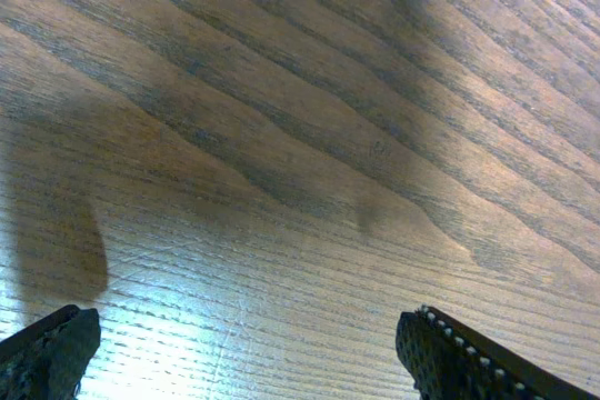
you're the gripper. is the wood grain near [250, 172] less than 3 inches from your fingertips? Return a boolean.
True
